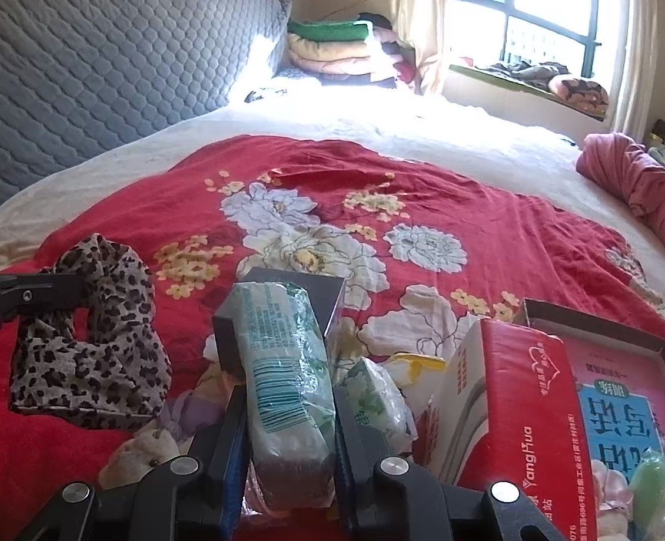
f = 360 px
| the tissue pack seen at (288,369) distance from viewpoint | 0.10m |
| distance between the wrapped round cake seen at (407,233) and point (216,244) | Not in the image |
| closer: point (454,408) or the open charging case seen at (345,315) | Not visible |
| depth excess of the red box seen at (524,406) over point (208,442) | 0.07m |
